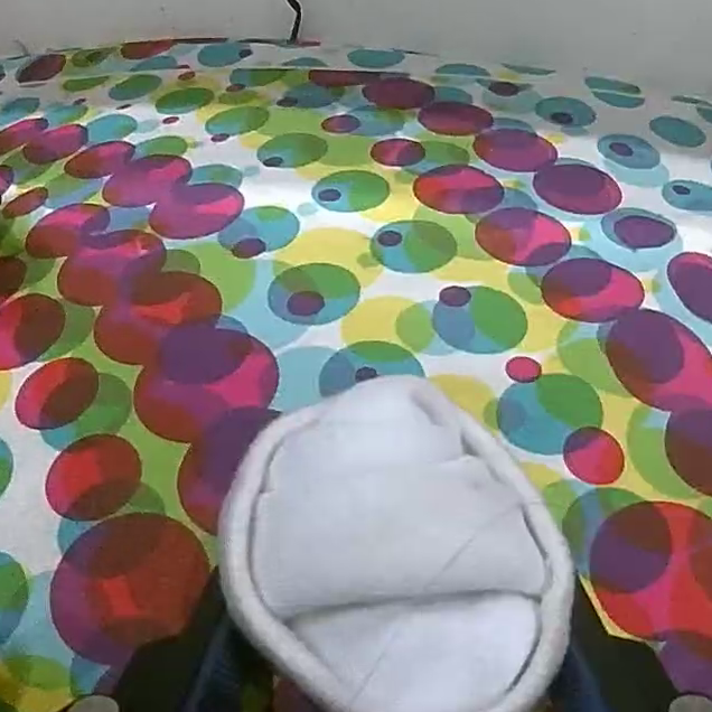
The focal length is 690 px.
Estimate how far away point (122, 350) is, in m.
0.17
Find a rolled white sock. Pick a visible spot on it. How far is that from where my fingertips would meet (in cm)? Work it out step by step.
Where the fingertips would meet: at (396, 585), depth ≈ 12.9 cm
Rolled white sock: at (399, 575), depth ≈ 8.9 cm
Forward = object depth - fingertip depth = 8.9 - 12.9 = -4.0 cm
Right of the fingertips ≈ 0.0 cm
Down from the fingertips ≈ -1.3 cm
Total distance = √(forward² + right² + down²) = √((-4.0)² + 0.0² + (-1.3)²) = 4.2 cm
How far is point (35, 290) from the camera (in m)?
0.19
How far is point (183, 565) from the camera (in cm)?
13.2
